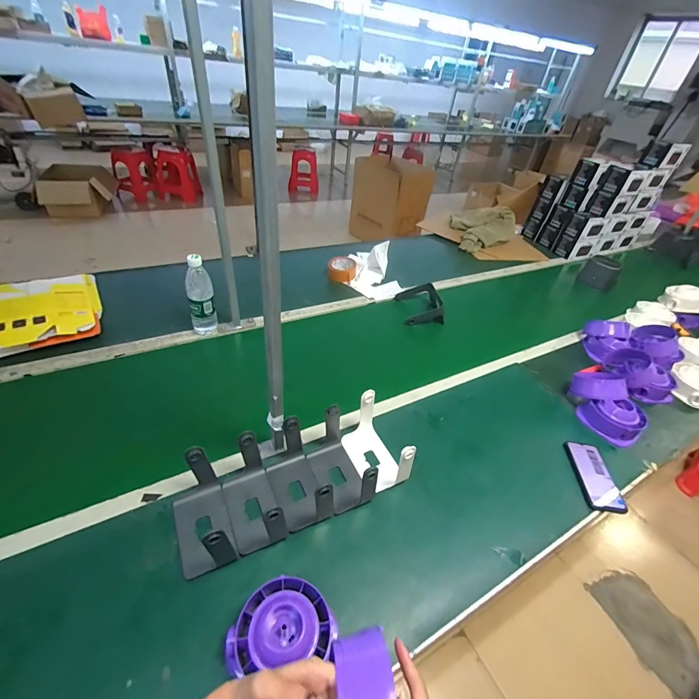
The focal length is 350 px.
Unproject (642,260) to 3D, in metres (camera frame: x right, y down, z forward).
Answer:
(1.803, -0.550, 2.186)

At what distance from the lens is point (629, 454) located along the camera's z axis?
2.863 feet

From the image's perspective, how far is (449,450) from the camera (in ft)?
2.633

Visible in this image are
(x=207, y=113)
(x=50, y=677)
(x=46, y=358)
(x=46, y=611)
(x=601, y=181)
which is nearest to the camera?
(x=50, y=677)

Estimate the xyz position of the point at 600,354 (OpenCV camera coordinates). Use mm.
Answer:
(824, 16, 1164)

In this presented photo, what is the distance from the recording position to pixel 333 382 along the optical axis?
1.355 m

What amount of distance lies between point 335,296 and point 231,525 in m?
0.939

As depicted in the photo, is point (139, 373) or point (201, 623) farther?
point (139, 373)

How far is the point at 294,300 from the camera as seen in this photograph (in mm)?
1320

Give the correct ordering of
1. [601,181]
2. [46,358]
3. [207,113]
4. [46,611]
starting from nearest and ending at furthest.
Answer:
[46,611] < [207,113] < [46,358] < [601,181]

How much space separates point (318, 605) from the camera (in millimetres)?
520

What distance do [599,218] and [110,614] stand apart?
7.429 ft

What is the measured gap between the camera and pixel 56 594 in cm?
54.7

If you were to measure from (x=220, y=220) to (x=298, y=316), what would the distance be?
405mm

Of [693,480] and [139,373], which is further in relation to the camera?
[693,480]

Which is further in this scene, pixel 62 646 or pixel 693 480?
pixel 693 480

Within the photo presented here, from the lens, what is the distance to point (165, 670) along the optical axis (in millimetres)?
482

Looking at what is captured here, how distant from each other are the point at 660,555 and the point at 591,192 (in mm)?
1687

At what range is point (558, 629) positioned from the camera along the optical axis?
47.53 inches

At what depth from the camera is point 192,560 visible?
0.584 meters

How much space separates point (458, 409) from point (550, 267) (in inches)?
55.29

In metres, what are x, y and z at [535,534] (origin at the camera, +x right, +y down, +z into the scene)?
(0.356, 0.354, 0.679)

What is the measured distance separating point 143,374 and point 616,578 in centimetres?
190.2
